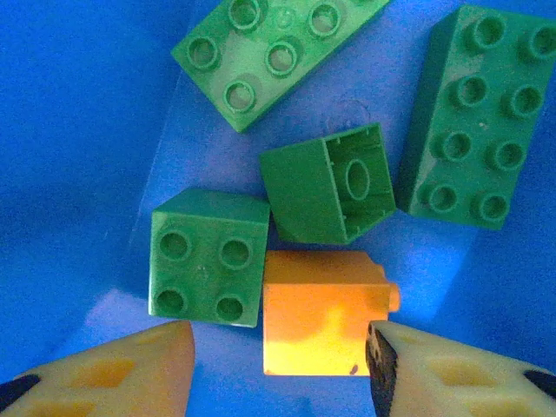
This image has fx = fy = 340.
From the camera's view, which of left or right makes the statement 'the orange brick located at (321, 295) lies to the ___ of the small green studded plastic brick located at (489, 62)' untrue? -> Right
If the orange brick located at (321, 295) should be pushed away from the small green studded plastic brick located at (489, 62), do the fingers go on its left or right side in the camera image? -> Right
